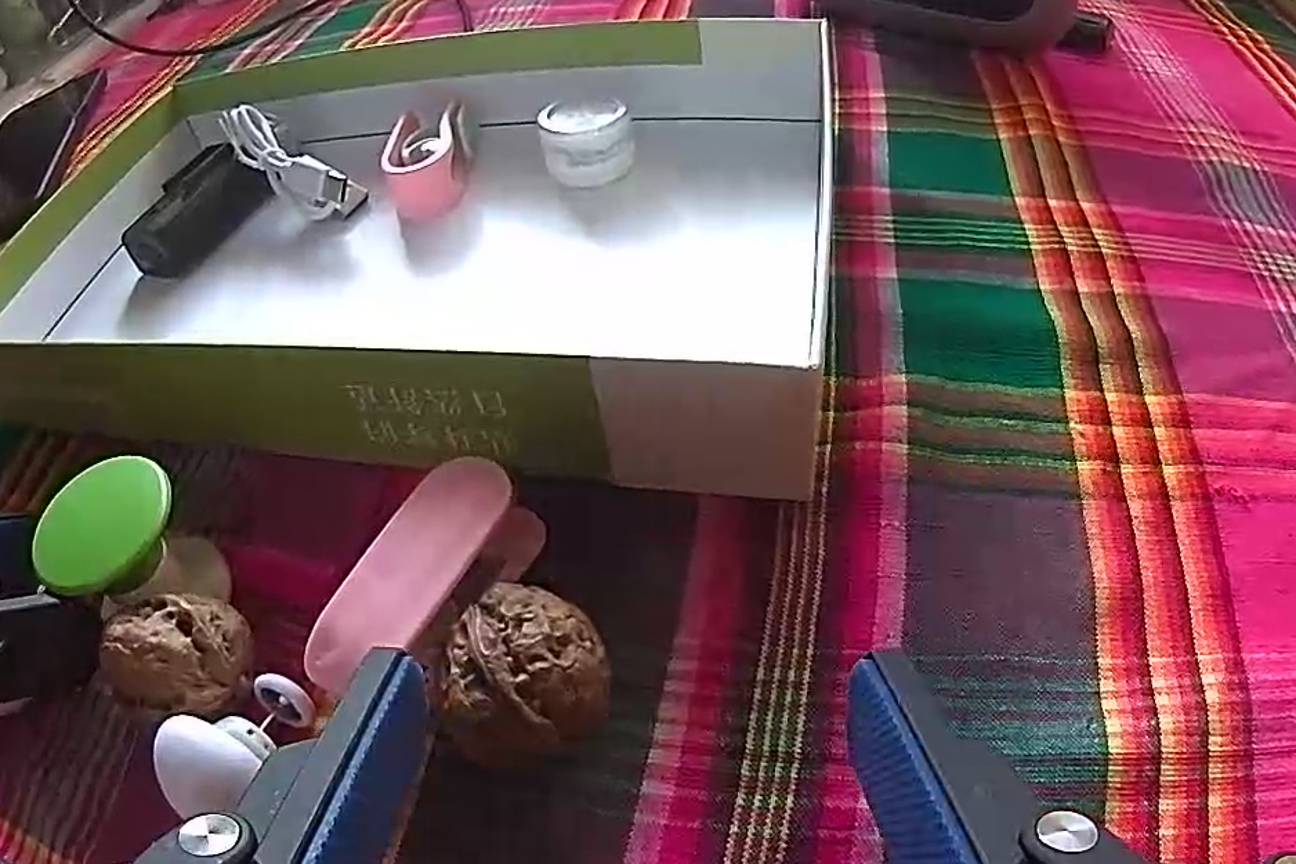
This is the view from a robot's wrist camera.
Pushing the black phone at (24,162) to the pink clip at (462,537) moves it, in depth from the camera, closer
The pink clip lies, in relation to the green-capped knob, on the right side of it in the image.
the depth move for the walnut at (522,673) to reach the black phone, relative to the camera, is farther
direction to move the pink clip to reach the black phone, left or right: left
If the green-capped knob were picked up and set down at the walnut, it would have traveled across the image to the right.
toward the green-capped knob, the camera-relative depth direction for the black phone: closer
